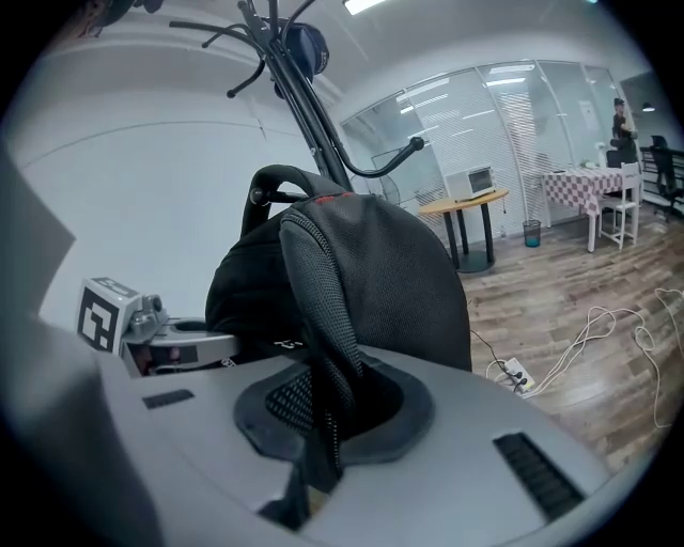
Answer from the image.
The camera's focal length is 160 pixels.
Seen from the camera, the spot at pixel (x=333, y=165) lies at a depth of 22.8cm.
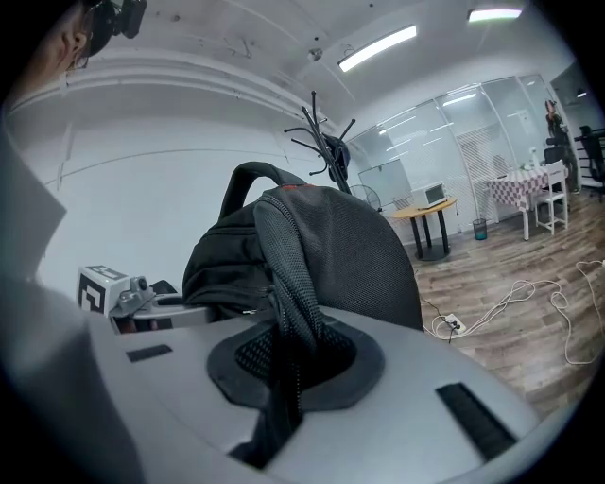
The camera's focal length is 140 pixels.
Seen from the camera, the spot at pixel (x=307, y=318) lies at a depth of 8.5cm.
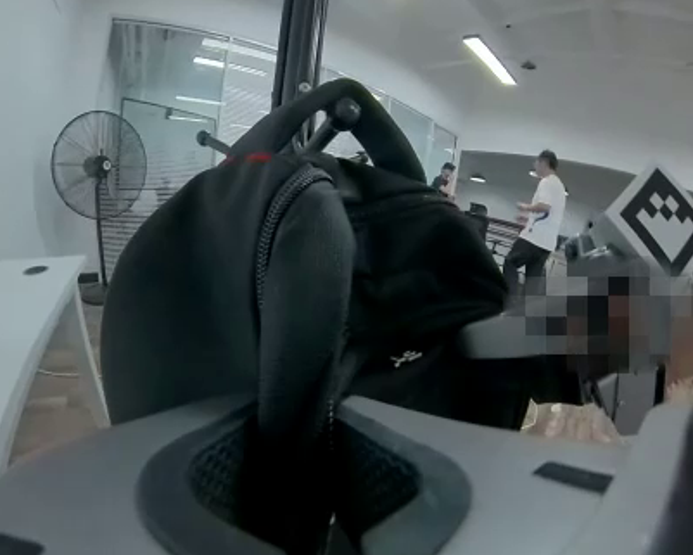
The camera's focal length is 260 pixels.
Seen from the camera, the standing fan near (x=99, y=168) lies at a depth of 125.1cm.
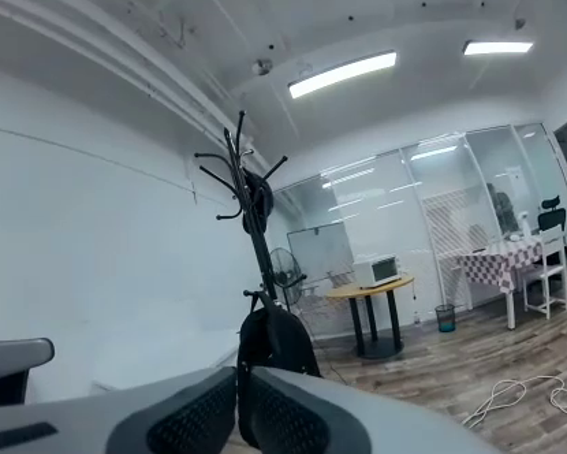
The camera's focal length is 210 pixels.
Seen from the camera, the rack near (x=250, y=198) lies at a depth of 80.6cm.
